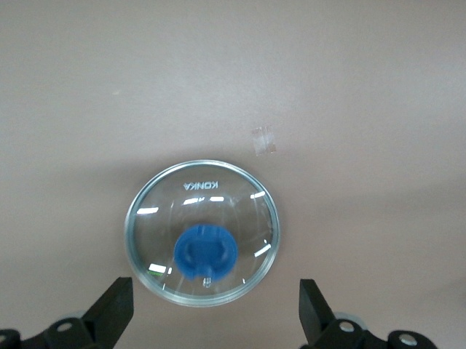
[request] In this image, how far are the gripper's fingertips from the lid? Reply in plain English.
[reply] From the end effector fingertips to the lid it is 12.1 centimetres.
